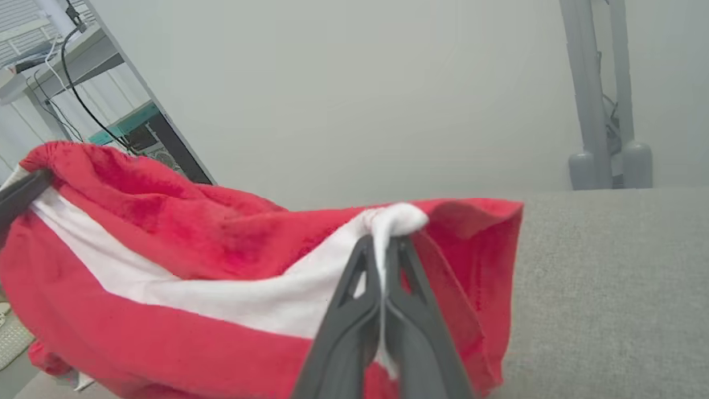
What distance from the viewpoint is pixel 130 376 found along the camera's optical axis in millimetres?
165

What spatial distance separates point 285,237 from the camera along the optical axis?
0.565ft

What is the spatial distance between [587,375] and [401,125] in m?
0.578

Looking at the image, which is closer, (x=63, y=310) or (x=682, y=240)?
(x=63, y=310)

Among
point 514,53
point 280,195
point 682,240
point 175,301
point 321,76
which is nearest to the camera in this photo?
point 175,301

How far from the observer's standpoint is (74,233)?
0.695 feet

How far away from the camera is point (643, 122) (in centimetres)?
54.8

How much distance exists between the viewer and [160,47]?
929 mm

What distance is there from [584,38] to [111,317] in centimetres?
60.6

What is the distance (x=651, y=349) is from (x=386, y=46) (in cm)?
57.4

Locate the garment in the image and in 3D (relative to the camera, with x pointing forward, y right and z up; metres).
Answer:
[186, 323], at (0.166, -0.067, -0.050)

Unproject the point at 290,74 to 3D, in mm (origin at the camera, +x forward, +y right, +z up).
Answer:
(799, -128, 252)

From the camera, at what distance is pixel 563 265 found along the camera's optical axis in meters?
0.291

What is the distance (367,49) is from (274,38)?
0.201m

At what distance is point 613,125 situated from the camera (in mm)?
574

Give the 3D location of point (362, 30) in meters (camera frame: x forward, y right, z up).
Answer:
(0.665, 0.014, 0.289)

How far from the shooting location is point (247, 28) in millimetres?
778

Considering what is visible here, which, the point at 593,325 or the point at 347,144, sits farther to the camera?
the point at 347,144
